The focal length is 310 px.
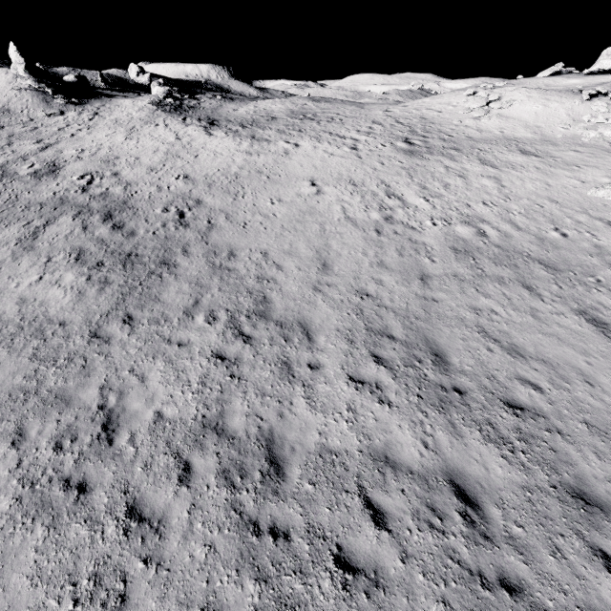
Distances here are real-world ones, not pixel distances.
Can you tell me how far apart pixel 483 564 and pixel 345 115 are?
36871mm

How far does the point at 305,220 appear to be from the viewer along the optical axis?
1596 cm

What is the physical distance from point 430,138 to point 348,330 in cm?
2269

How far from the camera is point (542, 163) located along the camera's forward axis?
2073cm

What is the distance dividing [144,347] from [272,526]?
625 cm

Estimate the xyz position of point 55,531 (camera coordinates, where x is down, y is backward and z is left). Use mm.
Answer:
(4250, -5750, 4699)

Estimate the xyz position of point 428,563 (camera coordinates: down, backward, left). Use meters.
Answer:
(4.64, -5.48, -2.20)

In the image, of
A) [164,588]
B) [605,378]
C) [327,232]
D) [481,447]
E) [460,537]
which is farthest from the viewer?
[327,232]

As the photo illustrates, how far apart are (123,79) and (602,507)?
90.0 metres

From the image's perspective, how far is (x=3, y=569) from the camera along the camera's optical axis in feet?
17.4

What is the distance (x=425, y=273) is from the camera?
12930 mm

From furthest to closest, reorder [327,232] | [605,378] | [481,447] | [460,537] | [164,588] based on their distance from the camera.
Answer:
[327,232]
[605,378]
[481,447]
[460,537]
[164,588]

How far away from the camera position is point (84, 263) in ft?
40.7

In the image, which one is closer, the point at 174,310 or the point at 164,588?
the point at 164,588

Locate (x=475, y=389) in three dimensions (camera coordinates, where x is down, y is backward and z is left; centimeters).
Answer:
(235, -851, -475)

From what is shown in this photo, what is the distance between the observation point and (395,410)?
7922mm

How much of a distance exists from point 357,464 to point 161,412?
4964 millimetres

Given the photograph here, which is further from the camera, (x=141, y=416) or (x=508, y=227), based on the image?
(x=508, y=227)

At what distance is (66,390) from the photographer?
815 centimetres

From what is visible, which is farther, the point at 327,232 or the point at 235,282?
the point at 327,232

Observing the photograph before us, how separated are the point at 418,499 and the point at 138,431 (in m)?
6.49

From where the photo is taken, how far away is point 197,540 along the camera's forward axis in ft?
18.7

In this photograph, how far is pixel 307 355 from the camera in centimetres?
930
